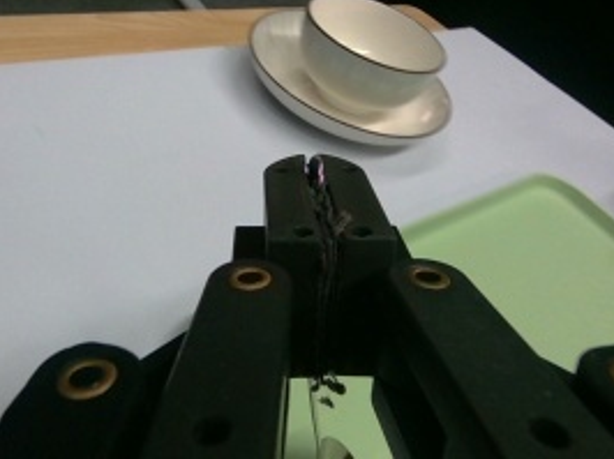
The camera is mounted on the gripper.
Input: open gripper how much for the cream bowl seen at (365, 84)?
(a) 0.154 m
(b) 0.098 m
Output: b
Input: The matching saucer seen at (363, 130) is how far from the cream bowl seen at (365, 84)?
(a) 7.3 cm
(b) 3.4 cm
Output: b
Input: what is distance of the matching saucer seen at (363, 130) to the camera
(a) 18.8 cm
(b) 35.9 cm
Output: b
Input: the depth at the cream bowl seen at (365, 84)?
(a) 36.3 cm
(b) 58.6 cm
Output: a
